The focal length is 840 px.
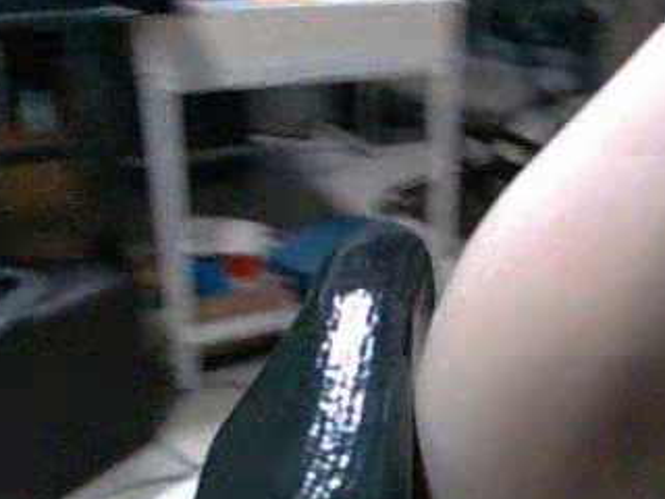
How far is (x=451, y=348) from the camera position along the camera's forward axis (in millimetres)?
65

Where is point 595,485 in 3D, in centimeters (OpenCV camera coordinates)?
(1.8, 1.7, 5.9)

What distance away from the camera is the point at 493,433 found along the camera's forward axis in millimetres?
61

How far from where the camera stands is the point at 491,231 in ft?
0.211

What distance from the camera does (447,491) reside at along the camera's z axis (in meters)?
0.065

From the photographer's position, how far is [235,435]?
6.4cm

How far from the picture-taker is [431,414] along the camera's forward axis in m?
0.066

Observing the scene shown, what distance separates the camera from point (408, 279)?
0.073 metres

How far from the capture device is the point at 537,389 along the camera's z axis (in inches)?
2.31

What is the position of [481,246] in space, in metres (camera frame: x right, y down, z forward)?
(0.012, 0.000, 0.066)

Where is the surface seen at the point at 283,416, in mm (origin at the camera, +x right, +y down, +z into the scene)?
(-3, 12, 61)

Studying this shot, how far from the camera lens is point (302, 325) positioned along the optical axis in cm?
7.5
